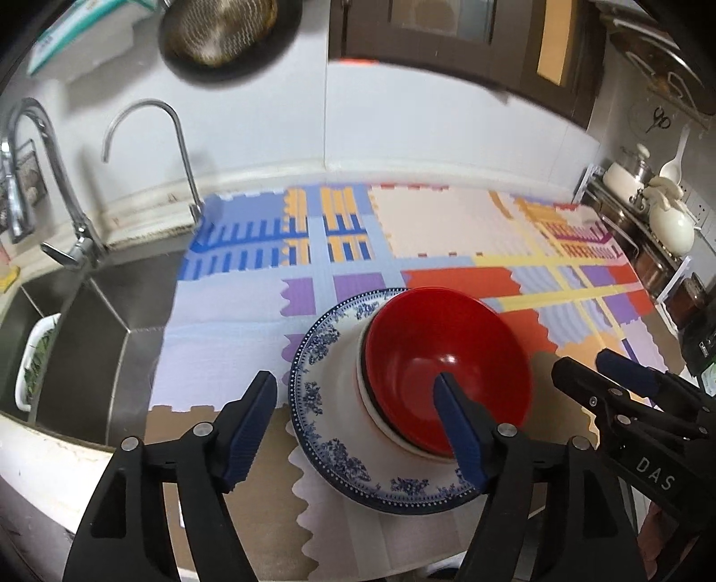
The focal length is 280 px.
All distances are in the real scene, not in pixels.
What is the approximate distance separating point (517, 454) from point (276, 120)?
0.499m

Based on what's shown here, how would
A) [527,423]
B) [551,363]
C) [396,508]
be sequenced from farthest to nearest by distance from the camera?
[551,363]
[527,423]
[396,508]

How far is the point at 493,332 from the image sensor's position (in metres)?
0.183

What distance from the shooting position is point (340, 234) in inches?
15.40

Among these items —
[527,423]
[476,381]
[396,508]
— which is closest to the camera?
[396,508]

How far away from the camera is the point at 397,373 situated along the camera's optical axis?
0.613ft

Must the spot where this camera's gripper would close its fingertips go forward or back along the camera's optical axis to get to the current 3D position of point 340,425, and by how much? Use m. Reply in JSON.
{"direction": "forward", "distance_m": 0.069}

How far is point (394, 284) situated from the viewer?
0.332 metres

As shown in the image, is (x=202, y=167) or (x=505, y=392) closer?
(x=505, y=392)

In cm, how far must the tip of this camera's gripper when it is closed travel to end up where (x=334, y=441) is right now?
9.2

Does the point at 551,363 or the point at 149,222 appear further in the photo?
the point at 149,222

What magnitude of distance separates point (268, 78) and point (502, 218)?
1.616 ft

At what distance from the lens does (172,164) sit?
0.371 meters

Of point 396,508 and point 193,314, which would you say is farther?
point 193,314

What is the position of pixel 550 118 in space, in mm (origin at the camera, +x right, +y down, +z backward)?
(446, -424, -398)

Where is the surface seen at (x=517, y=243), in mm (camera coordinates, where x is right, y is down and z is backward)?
(291, -109, -420)

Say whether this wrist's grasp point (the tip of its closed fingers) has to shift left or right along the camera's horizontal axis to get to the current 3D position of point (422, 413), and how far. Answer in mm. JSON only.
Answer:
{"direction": "right", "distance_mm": 48}

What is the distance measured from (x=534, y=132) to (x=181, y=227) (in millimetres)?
760

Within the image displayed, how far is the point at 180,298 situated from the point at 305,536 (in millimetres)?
303

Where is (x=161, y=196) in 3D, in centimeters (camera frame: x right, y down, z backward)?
(-37.1, -20.7, -40.2)

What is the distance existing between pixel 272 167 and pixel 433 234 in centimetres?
30.5

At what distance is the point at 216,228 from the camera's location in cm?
39.4

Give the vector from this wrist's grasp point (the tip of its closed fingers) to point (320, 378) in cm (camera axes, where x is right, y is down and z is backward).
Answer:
(-2.9, 2.7, -9.4)

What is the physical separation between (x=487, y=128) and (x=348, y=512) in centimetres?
64.1

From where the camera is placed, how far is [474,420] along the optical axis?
79 mm

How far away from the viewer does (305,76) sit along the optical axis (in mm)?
319

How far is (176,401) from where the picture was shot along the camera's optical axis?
0.217m
